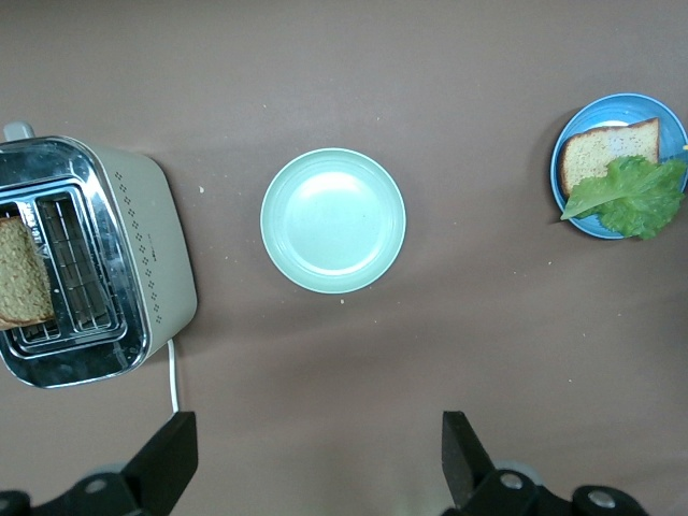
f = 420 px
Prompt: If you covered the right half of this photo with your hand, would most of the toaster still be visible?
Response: Yes.

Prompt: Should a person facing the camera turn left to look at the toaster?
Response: No.

